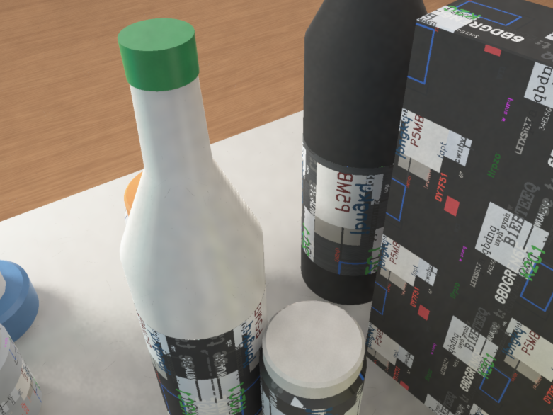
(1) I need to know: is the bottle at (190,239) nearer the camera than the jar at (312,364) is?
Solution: yes
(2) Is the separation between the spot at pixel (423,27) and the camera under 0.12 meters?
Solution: no
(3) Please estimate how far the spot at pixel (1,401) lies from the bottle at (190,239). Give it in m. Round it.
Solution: 0.22
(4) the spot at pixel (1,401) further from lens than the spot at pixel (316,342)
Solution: yes
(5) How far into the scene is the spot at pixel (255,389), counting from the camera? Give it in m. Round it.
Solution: 0.35
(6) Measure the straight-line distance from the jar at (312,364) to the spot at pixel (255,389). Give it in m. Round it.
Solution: 0.07
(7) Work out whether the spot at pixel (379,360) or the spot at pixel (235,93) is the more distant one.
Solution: spot at pixel (235,93)
